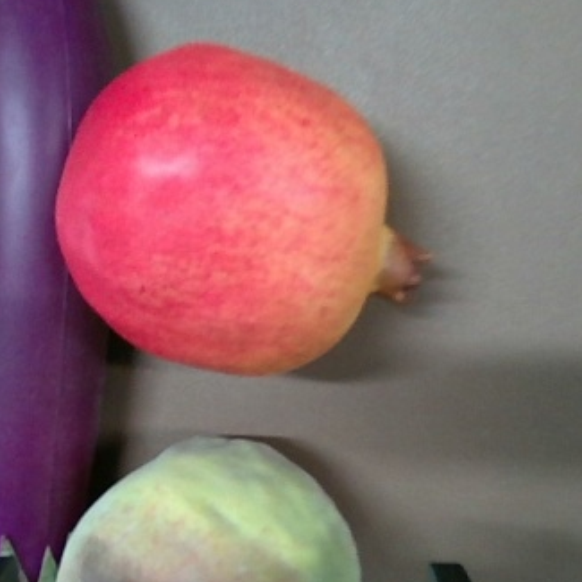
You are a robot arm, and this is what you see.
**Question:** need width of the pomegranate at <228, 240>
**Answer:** Approx. 7.3 cm.

